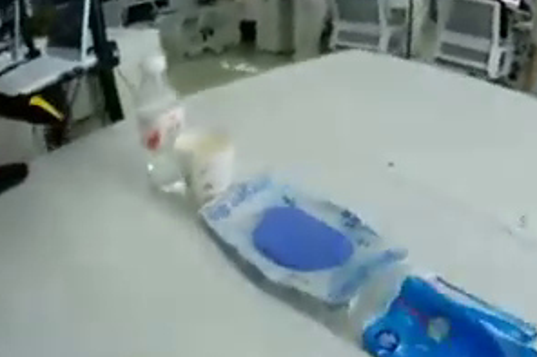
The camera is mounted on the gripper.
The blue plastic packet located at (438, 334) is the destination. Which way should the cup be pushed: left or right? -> right
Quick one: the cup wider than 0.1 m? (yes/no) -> No.
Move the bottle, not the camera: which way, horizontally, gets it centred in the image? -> right
